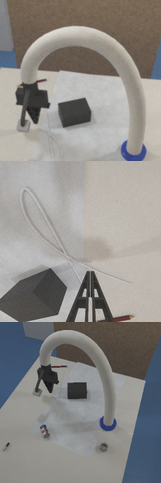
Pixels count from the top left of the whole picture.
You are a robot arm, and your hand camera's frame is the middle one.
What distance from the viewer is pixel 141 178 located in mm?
104

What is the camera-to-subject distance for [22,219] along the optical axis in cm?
15.4

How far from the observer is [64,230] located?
149 mm

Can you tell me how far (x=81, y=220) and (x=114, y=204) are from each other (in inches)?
2.34

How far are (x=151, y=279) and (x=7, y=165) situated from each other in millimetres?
343

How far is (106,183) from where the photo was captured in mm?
114

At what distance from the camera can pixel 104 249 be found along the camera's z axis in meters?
0.149

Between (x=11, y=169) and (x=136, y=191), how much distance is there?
0.189 meters

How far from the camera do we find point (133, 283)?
168 mm

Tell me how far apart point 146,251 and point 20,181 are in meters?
0.251

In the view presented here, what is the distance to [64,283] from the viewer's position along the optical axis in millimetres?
200

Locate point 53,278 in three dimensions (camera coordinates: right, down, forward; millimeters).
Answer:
(-63, 90, 181)

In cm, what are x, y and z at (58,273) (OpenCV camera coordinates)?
(-5.4, 8.2, 19.0)

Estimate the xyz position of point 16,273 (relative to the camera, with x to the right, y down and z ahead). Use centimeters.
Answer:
(-16.8, 8.9, 21.2)

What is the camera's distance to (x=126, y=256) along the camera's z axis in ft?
0.483

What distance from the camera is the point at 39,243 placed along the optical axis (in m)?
0.168
